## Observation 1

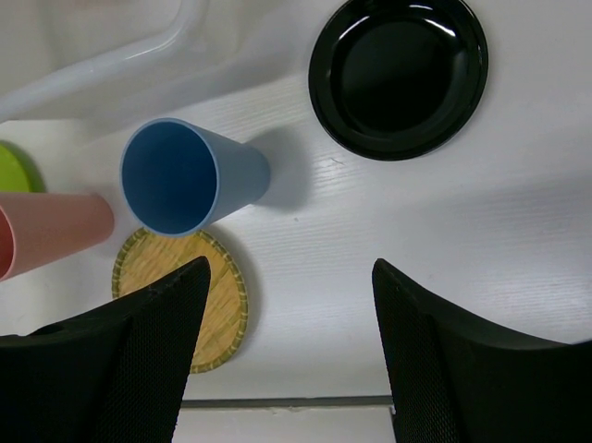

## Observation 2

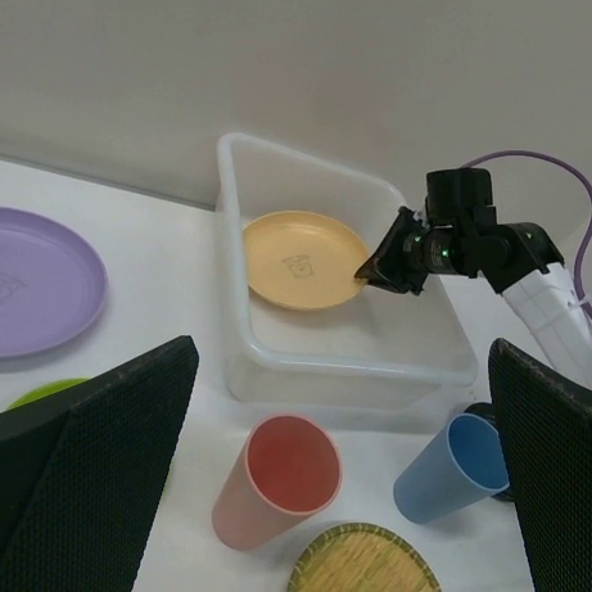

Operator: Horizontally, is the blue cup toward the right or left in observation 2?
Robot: right
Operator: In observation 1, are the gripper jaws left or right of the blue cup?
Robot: right
